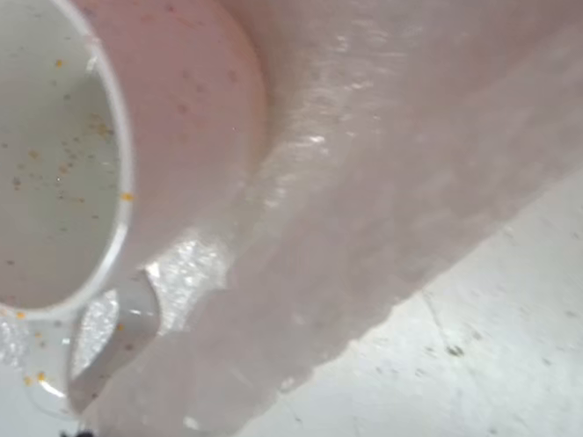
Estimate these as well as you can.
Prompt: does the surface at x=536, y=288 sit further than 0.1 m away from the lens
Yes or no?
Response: Yes

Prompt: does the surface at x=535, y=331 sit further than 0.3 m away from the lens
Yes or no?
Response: No

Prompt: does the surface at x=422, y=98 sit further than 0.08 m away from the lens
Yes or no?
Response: Yes

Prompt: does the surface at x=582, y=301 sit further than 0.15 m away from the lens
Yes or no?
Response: Yes

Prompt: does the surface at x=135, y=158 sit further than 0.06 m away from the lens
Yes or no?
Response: Yes

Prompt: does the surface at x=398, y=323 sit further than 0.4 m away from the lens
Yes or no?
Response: No

